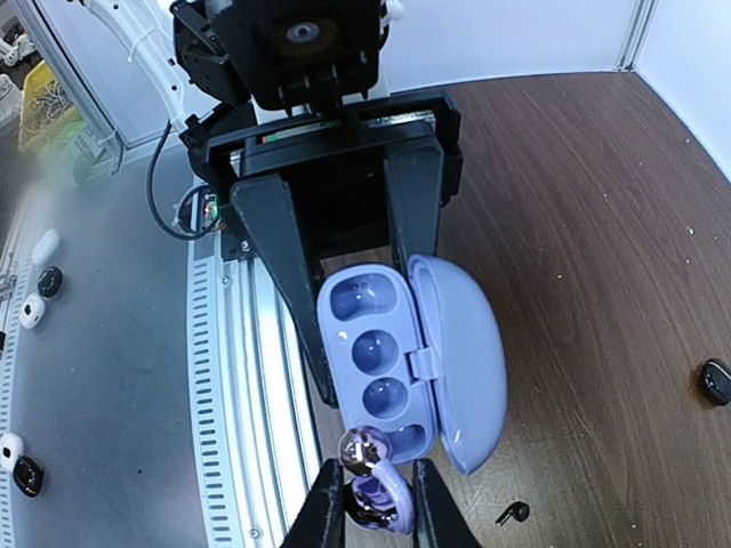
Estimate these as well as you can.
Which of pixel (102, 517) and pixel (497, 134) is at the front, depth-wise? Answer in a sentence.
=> Of pixel (497, 134) and pixel (102, 517), the one nearer the lens is pixel (102, 517).
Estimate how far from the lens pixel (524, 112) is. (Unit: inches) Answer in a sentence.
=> Pixel (524, 112) is at a depth of 20.7 inches.
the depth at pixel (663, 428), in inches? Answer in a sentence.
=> The distance from the camera to pixel (663, 428) is 11.8 inches.
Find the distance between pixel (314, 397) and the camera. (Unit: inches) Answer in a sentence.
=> Along the camera's viewing axis, pixel (314, 397) is 14.1 inches out.
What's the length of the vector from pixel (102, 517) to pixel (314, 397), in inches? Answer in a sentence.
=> Measured in 3D, the distance from pixel (102, 517) to pixel (314, 397) is 11.6 inches.
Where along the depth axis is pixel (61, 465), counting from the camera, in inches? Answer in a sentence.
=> The estimated depth of pixel (61, 465) from the camera is 12.8 inches.
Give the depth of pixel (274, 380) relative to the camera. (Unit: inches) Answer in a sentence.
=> Measured from the camera, pixel (274, 380) is 14.5 inches away.
